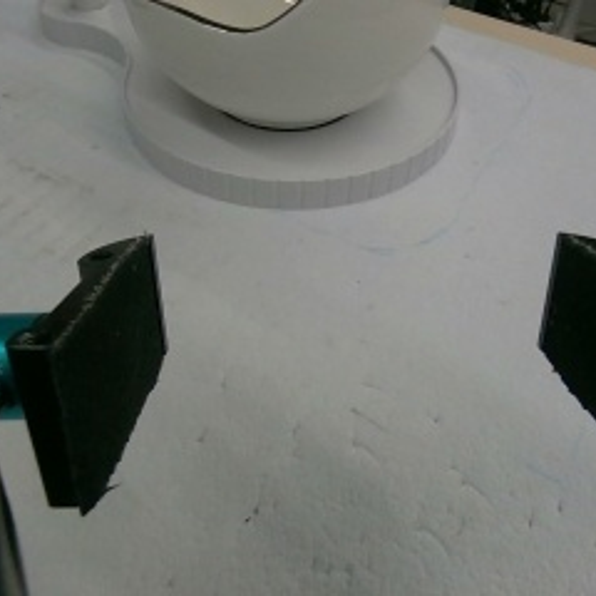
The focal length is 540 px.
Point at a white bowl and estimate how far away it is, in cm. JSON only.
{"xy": [289, 63], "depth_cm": 19.0}
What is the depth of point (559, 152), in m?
0.261
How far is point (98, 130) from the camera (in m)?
0.259
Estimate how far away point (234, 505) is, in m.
0.151
